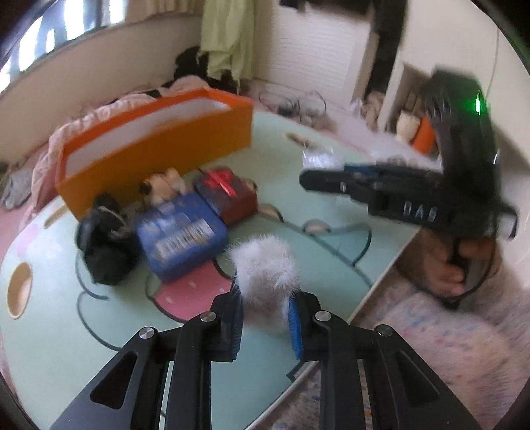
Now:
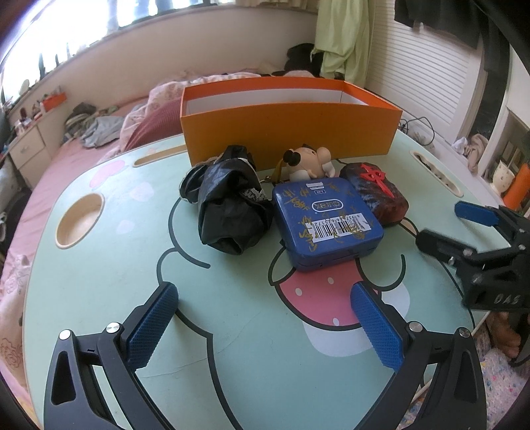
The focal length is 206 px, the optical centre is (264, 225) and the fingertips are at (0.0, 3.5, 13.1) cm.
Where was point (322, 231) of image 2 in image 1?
[169, 247]
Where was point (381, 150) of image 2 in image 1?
[242, 146]
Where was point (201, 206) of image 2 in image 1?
[84, 258]
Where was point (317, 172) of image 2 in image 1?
[169, 193]
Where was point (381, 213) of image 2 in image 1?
[224, 214]
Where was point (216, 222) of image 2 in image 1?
[96, 267]
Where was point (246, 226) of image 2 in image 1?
[112, 263]
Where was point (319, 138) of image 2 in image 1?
[183, 153]
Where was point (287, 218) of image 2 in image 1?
[143, 244]
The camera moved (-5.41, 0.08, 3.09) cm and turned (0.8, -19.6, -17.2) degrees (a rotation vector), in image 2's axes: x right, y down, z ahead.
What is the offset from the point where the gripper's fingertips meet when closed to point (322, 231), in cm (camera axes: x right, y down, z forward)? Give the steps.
Same point in image 1: (169, 247)
Lens distortion: too large to triangulate
Estimated depth ≈ 11.7 cm
Right of the camera = (x - centre x) * depth / focal length = (322 - 264) * 11.7 / 206 = 3.3 cm
Down from the camera = (y - centre y) * depth / focal length = (231 - 225) * 11.7 / 206 = 0.3 cm
From the fingertips = (right, down, depth) - fingertips = (3.3, 0.3, 11.7) - (0.0, 3.5, 13.1) = (3.3, -3.2, -1.4) cm
Would the fingertips close on that exact spot? no
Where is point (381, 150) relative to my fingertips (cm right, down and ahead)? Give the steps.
Same point in image 1: (242, 146)
Lens distortion: too large to triangulate
Estimated depth ≈ 21.3 cm
Right of the camera ≈ 14.4 cm
Down from the camera ≈ -9.4 cm
From the fingertips = (right, down, depth) - fingertips = (14.4, -9.4, 21.3) - (0.0, 3.5, 13.1) = (14.4, -12.9, 8.2) cm
Would the fingertips close on that exact spot? no
